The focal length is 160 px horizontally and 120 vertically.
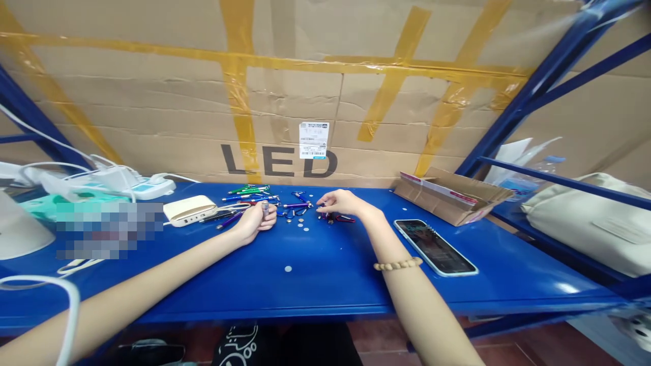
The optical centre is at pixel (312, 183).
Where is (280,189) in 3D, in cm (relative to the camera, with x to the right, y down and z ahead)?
(-10.2, 2.4, 50.6)

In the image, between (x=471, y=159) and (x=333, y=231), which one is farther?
(x=471, y=159)

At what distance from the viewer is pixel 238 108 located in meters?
0.373

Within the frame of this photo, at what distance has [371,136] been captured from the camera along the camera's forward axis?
430mm

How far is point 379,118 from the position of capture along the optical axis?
396 millimetres

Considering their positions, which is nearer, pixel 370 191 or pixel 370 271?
pixel 370 271

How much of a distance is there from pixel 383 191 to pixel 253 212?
43.1 cm

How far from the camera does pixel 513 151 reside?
461mm

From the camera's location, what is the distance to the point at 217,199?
1.428ft

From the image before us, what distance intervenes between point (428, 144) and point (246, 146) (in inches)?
20.28

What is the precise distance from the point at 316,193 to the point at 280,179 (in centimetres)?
13.2

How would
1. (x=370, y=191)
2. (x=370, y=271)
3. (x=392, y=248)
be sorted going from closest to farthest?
(x=392, y=248)
(x=370, y=271)
(x=370, y=191)

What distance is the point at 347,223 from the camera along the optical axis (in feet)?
1.216

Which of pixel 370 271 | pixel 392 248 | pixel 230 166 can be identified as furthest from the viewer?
pixel 230 166

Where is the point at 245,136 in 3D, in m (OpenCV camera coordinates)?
(-0.176, -0.166, 0.423)

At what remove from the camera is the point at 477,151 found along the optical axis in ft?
1.558

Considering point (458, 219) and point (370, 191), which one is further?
point (370, 191)

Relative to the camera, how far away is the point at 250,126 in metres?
0.404

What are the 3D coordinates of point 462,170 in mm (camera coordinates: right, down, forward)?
(488, -55, 520)

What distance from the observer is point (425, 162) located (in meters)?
0.504

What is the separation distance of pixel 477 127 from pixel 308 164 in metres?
0.481

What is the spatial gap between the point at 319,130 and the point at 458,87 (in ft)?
1.106

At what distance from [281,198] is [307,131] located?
247 millimetres
